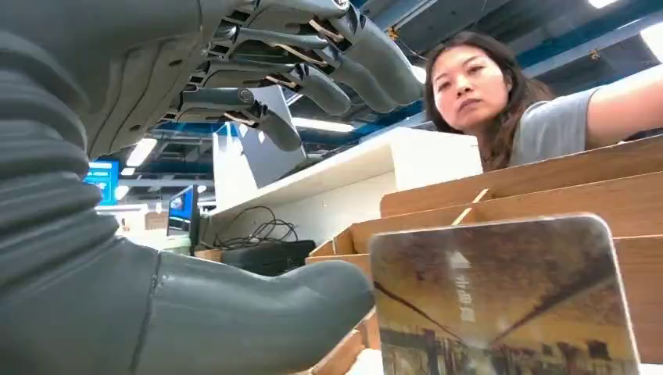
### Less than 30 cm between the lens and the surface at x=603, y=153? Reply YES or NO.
YES

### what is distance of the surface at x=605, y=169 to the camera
About 16.2 cm

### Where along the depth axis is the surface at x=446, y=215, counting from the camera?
About 19.9 cm

